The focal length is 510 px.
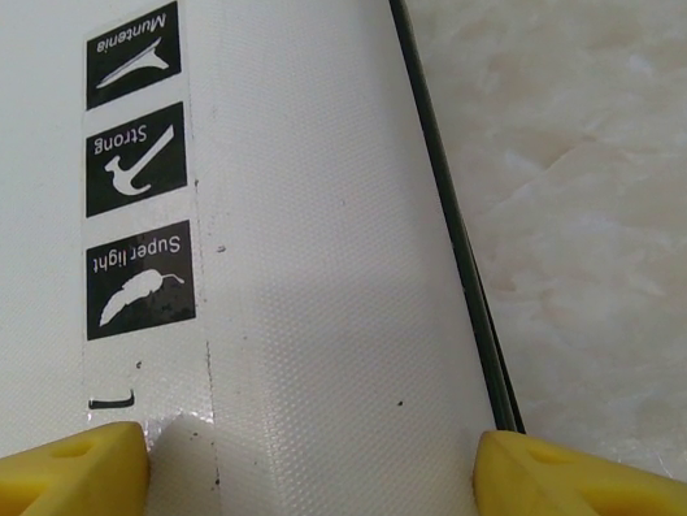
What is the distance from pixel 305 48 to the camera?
126 mm

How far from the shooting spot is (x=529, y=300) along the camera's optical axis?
0.286 m

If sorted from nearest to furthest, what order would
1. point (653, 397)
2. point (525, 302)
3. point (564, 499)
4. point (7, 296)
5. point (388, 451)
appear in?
point (564, 499), point (388, 451), point (7, 296), point (653, 397), point (525, 302)

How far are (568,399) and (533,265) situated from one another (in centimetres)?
7.3

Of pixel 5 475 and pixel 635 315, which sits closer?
pixel 5 475

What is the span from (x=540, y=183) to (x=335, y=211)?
8.92 inches

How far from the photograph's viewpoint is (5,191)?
0.128m

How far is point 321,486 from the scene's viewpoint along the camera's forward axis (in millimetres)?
94

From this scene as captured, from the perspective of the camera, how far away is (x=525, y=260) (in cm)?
29.3

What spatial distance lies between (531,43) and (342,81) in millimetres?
256

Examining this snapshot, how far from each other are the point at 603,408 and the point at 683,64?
7.72 inches

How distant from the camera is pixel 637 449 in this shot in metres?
0.250

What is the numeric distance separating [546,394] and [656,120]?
0.163 metres

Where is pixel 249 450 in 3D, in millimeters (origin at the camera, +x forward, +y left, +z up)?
(96, 18, -37)

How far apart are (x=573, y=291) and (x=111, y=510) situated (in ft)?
0.854

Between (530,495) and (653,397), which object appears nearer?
(530,495)

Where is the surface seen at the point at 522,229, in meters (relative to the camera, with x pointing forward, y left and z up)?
(0.299, -0.102, 0.016)

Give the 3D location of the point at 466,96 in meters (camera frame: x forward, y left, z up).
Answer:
(0.336, -0.079, 0.103)

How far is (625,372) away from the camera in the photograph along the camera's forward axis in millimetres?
262

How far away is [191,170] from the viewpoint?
11.8cm

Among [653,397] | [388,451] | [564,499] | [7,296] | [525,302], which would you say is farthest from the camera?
[525,302]

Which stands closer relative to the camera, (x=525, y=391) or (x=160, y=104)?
(x=160, y=104)

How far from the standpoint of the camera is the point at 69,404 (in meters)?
0.104
